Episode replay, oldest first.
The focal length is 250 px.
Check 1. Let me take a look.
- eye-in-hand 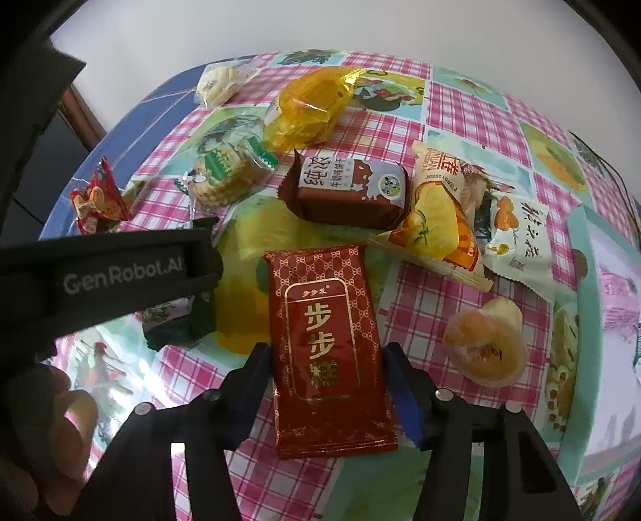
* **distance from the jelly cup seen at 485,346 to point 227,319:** 13.8 cm
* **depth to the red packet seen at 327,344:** 11.0 cm
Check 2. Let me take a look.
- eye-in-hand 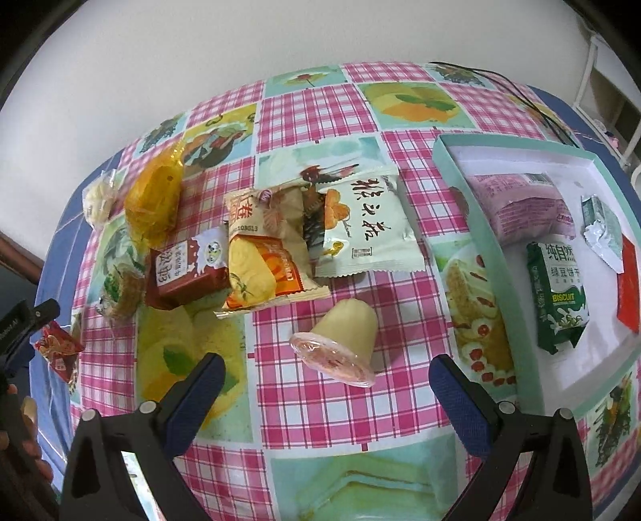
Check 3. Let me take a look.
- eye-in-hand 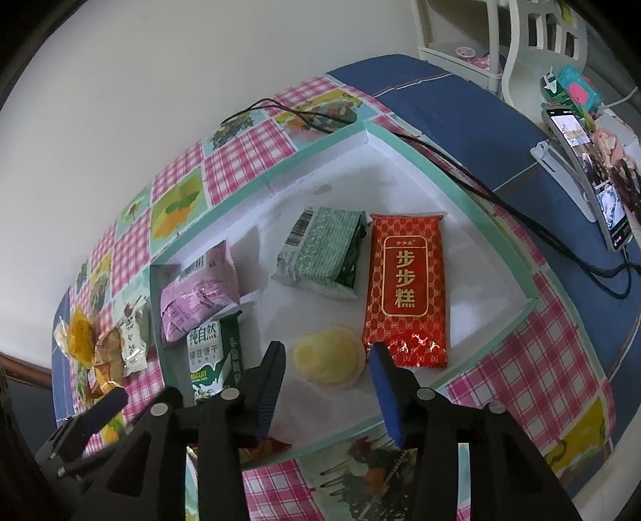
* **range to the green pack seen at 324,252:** 16.9 cm
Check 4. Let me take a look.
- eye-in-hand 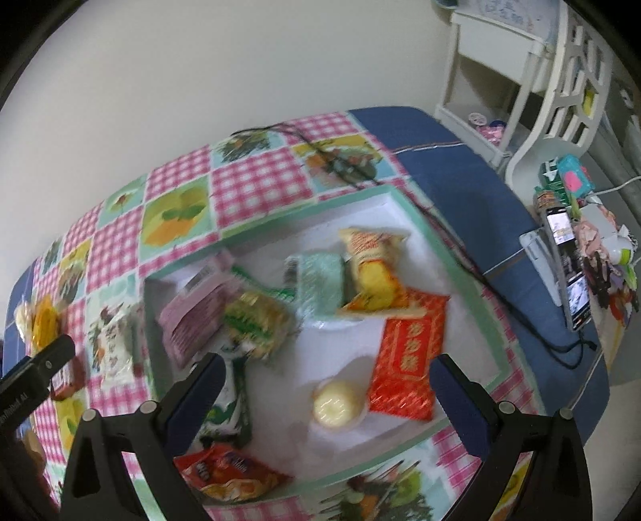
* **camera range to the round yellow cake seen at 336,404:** 14.9 cm
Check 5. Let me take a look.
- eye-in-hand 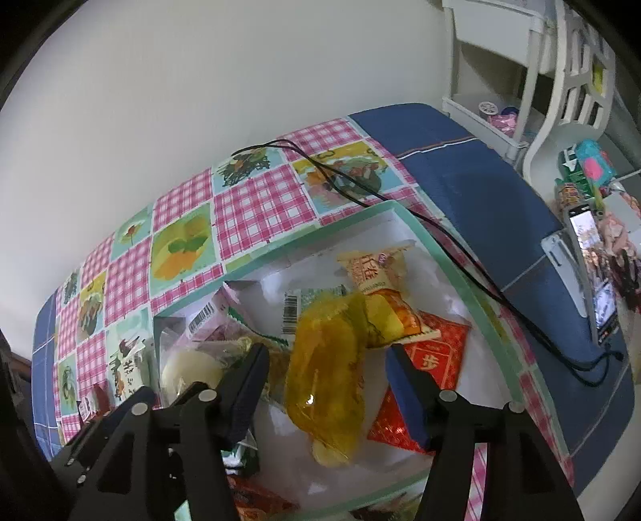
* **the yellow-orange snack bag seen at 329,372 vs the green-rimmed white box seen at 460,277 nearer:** the yellow-orange snack bag
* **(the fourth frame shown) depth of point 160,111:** 26.2 cm
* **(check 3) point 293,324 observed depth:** 18.7 cm
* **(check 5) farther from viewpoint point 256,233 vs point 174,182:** point 174,182
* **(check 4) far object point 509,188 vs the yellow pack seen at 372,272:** point 509,188
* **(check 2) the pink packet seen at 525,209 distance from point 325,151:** 17.1 cm
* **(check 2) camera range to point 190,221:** 19.8 cm
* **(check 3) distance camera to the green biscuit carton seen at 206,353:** 17.1 cm
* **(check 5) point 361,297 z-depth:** 16.8 cm
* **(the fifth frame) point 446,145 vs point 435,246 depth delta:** 10.1 cm
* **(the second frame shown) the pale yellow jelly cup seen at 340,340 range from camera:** 10.8 cm
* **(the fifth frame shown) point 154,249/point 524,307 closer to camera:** point 524,307
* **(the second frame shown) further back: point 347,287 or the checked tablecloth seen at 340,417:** point 347,287
